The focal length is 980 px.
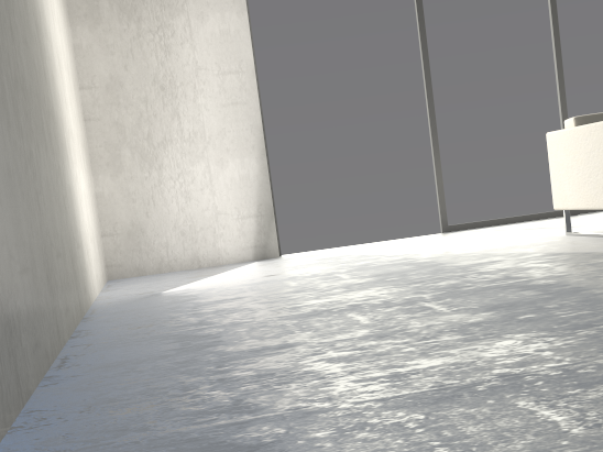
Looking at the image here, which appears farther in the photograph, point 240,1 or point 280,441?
point 240,1

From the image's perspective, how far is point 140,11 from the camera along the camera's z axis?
6.73 m

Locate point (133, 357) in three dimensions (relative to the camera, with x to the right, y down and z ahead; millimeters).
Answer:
(-502, 396, 2917)

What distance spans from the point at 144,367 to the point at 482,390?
3.76ft

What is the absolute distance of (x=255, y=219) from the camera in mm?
6859

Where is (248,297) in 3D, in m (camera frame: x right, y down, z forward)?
(-0.24, 0.32, 4.31)

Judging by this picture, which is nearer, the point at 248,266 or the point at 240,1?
the point at 248,266

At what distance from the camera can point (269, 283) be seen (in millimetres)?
4899

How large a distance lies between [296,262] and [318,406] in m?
4.24

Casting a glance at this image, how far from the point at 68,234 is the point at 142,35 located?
9.25 ft

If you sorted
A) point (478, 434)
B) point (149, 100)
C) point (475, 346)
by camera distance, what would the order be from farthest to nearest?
1. point (149, 100)
2. point (475, 346)
3. point (478, 434)

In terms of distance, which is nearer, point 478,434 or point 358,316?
point 478,434

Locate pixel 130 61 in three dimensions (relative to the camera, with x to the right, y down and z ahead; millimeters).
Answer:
(-1157, -1112, 6721)

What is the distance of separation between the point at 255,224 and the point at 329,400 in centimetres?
492

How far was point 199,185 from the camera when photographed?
680cm

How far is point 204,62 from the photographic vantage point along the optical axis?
6.79 metres

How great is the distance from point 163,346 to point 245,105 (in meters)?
3.96

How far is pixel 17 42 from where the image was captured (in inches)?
133

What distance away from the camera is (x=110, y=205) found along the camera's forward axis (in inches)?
264

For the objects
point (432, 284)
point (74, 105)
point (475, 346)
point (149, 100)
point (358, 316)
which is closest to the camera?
point (475, 346)

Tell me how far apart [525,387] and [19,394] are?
1.19 metres

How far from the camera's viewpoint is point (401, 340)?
2601 millimetres

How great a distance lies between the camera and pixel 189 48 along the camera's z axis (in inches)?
267
